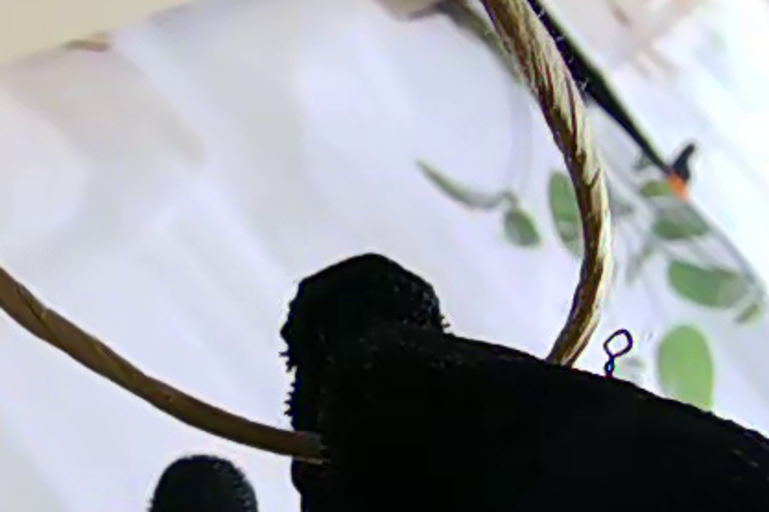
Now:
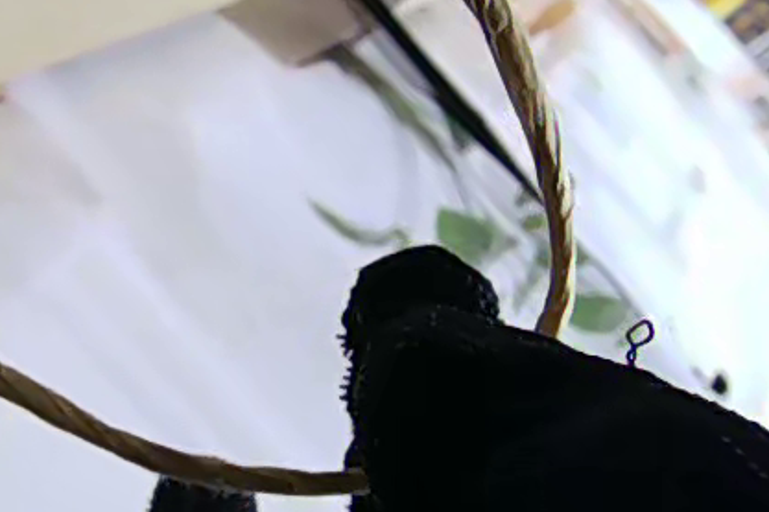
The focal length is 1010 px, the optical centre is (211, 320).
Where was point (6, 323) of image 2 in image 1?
[91, 277]
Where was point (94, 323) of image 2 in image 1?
[193, 279]
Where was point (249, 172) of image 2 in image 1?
[355, 129]
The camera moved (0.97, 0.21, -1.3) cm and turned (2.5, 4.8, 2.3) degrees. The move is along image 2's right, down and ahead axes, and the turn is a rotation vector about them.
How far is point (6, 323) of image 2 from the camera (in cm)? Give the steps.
In image 1: (91, 277)
Lens distortion: small
Corrected for the turn = (91, 277) rotated by (-2.5, -4.8, -2.3) degrees = (3, 327)
Parallax in y = 327 − 323 = 4 px, too small to triangulate
Depth ≈ 61.1 cm
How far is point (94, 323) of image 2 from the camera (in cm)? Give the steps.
In image 1: (193, 279)
Lens distortion: small
Corrected for the turn = (193, 279) rotated by (-2.5, -4.8, -2.3) degrees = (107, 325)
Parallax in x = 107 − 94 = 13 px
Pixels from centre = 107 − 211 = -104 px
Depth = (focal length × move right − pixels from centre × move ahead) ÷ parallax = (1010 × 0.97 − (-104) × (-1.3)) ÷ 13 = (979.7 − 135.2) ÷ 13 = 844.5 ÷ 13 = 65.0 cm
